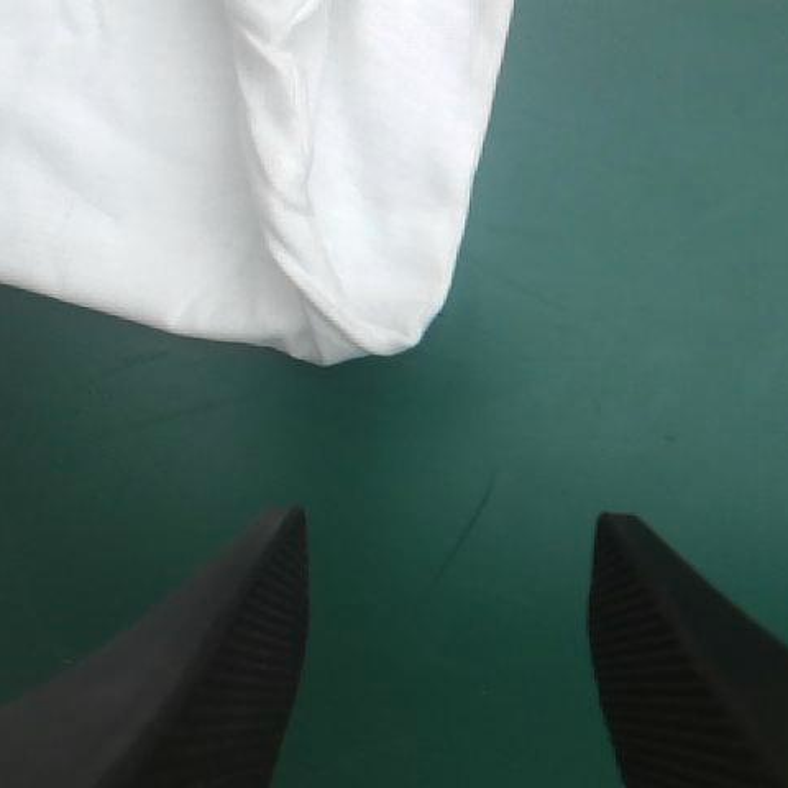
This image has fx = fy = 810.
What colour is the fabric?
The fabric is white.
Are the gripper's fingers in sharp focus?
No, they're blurry.
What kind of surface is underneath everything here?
A smooth, dark green surface.
Should the end effector go left or right so it's aligned with the shirt at x=132, y=164?
left
how far in front of the tool tip is the shirt at x=132, y=164, along the approach
(Unit: millimetres)
124
